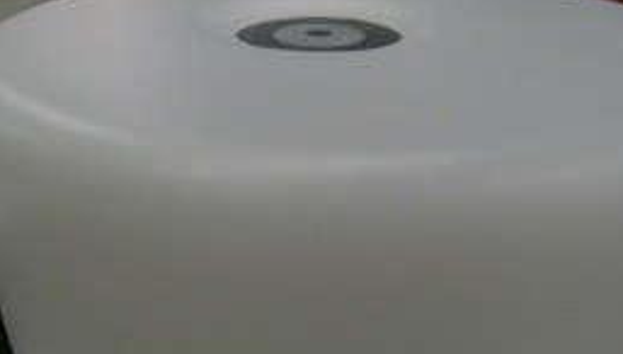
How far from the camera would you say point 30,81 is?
51mm

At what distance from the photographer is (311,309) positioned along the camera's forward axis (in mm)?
46

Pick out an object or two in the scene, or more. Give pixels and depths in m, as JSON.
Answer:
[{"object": "cup", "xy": [333, 214], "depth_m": 0.043}]

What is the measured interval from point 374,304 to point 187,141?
21 mm

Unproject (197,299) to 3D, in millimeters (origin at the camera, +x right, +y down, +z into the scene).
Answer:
(-10, 11, 46)

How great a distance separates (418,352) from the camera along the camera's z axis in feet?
0.16

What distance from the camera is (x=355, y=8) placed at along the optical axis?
0.07 m

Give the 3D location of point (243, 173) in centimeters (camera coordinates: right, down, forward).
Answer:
(-0.6, 0.0, 4.2)

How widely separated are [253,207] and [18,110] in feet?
0.08

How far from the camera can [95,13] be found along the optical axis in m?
0.07

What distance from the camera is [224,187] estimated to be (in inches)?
1.66

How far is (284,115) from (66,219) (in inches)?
0.87

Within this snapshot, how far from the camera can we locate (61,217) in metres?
0.05

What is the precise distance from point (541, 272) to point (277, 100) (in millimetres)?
27

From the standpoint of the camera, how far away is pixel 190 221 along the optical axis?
1.69 inches
